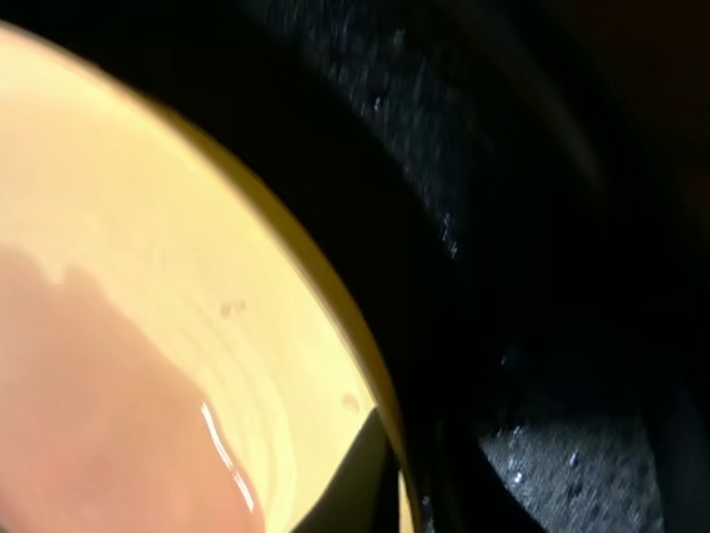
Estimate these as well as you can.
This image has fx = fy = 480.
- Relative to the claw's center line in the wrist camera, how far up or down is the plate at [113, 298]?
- Just 2.0 cm up.
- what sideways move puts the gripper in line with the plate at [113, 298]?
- For the plate at [113, 298]: 6.5 cm to the left.
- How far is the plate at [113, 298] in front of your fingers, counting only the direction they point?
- Looks like 2.2 cm.
